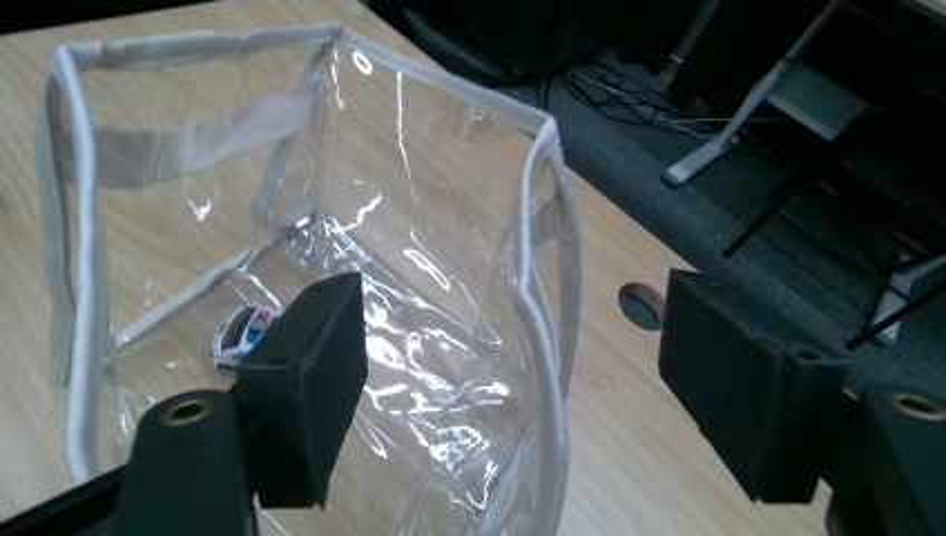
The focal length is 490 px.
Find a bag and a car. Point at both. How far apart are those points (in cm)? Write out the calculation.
Bag: pixel (389, 186), depth ≈ 42.1 cm
Car: pixel (248, 322), depth ≈ 28.4 cm
Offset across the image ≈ 11.8 cm
Depth offset = 42.1 - 28.4 = 13.7 cm
Distance = √(offset across the image² + depth offset²) = √(11.8² + 13.7²) = 18.1 cm
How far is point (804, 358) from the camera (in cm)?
6.5
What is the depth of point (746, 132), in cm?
174.8
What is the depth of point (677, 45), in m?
1.824
